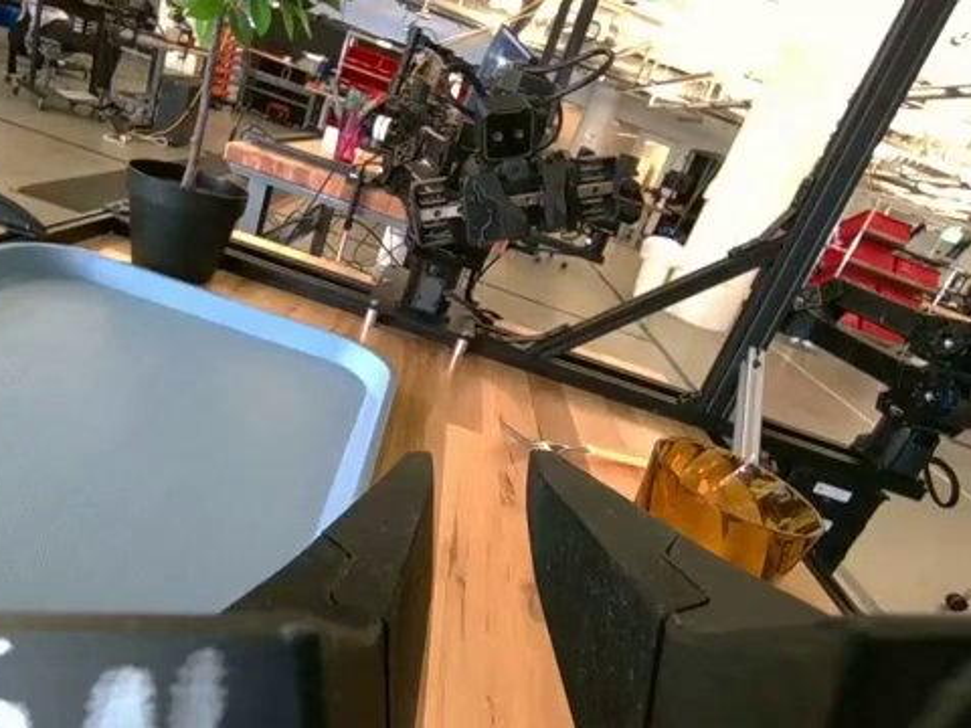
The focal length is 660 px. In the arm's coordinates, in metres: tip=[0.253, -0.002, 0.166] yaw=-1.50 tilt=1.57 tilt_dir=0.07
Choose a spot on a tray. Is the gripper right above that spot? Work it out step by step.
Tray: at (79, 437)
Spot straight below the gripper: below the picture
Error right in the picture ~ -0.171 m
Error up in the picture ~ 0.249 m
Picture right, in the arm's axes = (cos(yaw), sin(yaw)) = (cos(-1.50), sin(-1.50)) = (0.071, -0.997)
Picture up, in the arm's axes = (-sin(yaw), cos(yaw)) = (0.997, 0.071)
Move = error right * picture right + error up * picture up = -0.171 * (0.071, -0.997) + 0.249 * (0.997, 0.071) = (0.236, 0.188) m
Goal = tip + move = (0.253, -0.002) + (0.236, 0.188) = (0.489, 0.186) m
Distance to move = sqrt(0.236**2 + 0.188**2) = 0.302 m
Lined up (within 0.02 m)? 0.302 >= 0.02, so no
